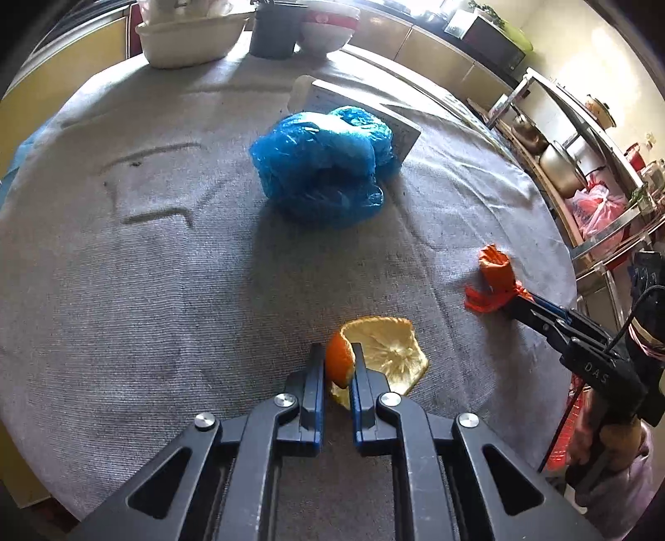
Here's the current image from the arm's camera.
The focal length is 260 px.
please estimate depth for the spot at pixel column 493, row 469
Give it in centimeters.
Roughly 5.0 cm.
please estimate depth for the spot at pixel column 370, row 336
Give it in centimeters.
Roughly 12.7 cm.
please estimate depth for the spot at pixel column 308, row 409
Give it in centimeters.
Roughly 7.8 cm.
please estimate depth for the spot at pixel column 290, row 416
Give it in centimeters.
Roughly 7.7 cm.
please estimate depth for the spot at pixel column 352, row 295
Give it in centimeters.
Roughly 15.0 cm.
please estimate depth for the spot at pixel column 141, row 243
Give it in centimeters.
Roughly 12.0 cm.
